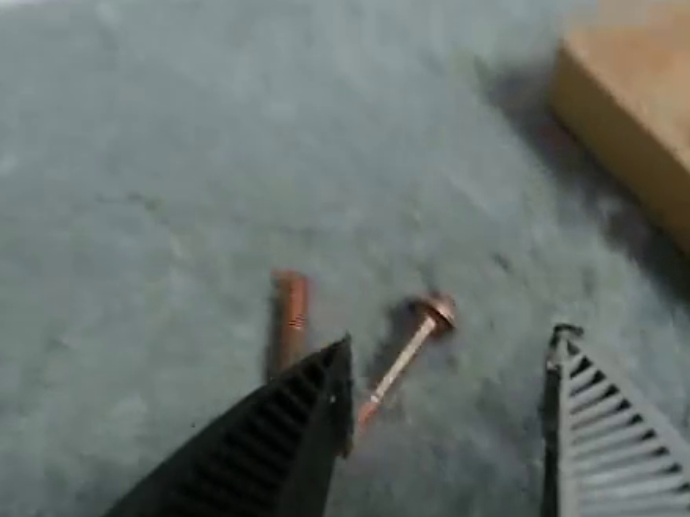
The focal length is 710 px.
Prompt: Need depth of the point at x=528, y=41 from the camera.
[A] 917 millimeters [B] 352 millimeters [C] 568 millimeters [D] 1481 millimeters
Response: B

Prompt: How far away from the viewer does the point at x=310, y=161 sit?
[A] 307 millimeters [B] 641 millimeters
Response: A

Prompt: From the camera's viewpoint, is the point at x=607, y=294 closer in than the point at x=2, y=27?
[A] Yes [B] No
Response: A

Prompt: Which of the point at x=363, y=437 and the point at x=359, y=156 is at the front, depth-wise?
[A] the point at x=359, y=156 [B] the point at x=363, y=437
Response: B

